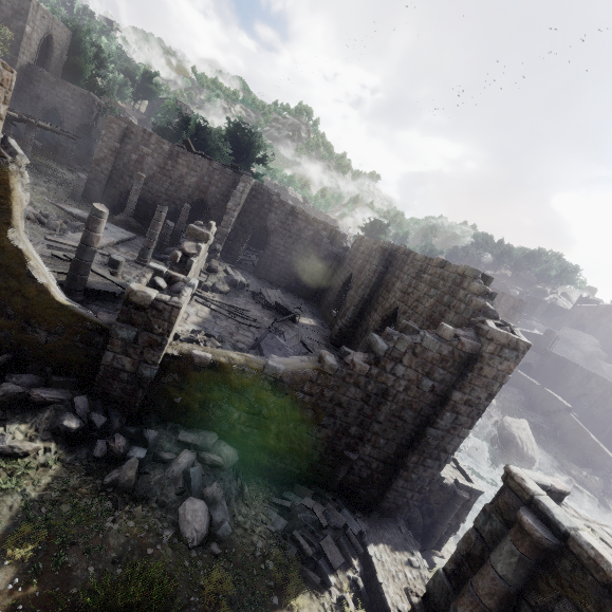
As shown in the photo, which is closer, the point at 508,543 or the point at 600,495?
the point at 508,543

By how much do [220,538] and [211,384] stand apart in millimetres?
3725

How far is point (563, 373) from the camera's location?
1836 inches

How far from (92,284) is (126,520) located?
8.48 meters

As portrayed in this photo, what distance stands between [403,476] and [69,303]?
1123 cm

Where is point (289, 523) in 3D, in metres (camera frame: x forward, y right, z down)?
(9.50, -0.48, 6.10)

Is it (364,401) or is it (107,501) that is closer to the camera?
(107,501)

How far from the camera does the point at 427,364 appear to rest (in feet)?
34.1

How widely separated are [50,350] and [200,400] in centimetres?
406

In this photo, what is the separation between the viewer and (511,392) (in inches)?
1622

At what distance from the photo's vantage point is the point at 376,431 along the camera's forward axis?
10958 millimetres

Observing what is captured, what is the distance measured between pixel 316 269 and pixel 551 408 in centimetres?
3080

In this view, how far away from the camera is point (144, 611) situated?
601cm

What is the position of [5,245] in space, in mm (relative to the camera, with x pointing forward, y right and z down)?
(7923, -7155, -1440)

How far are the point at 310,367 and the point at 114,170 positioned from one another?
23991 mm

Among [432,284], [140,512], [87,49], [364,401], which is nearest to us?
[140,512]

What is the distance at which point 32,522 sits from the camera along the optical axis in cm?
623

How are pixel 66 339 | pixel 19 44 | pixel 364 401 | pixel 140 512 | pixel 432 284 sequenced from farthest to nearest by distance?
pixel 19 44
pixel 432 284
pixel 364 401
pixel 66 339
pixel 140 512

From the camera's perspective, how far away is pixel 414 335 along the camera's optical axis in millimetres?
10541

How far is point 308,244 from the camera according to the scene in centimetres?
2854

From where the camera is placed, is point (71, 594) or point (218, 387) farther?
point (218, 387)

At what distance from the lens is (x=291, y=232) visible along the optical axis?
2803 cm

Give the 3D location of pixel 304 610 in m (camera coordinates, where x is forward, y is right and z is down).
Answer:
(7.91, -0.03, 7.10)
